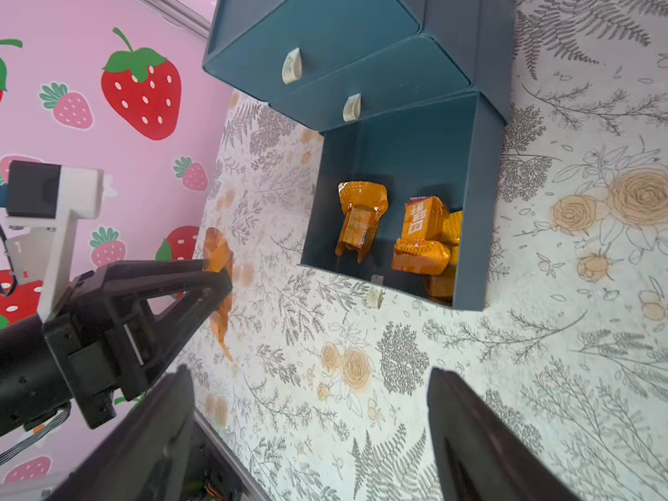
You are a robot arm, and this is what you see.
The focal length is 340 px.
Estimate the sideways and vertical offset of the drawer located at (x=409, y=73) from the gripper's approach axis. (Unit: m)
Right: 0.079 meters and up: 0.051 meters

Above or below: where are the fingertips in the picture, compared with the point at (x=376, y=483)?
Above

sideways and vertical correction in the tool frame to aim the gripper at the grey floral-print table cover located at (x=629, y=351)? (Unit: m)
Right: 0.212 meters and down: 0.096 meters

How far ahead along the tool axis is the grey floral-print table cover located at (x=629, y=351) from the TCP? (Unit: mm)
100 millimeters

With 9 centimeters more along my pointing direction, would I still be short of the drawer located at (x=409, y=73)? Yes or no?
Yes

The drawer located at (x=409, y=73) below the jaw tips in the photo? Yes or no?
No

